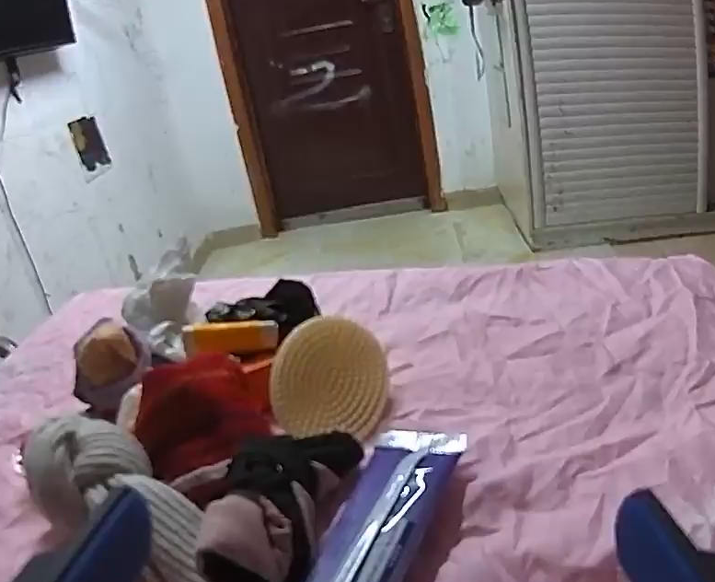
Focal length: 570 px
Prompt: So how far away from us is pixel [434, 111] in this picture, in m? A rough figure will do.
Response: 2.50 meters from the camera.

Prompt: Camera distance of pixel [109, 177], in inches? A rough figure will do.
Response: It's 74 inches away.

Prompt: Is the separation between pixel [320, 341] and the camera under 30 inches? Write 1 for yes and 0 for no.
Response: 1

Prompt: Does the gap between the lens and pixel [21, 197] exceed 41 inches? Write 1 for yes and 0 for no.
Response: 1

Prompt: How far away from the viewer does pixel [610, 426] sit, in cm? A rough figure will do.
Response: I'd estimate 25 centimeters.

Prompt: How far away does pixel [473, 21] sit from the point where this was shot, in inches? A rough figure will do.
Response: About 86 inches.

